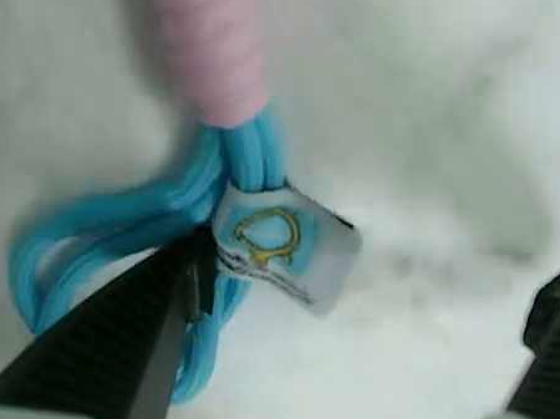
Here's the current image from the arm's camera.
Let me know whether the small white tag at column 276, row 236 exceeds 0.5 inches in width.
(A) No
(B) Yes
B
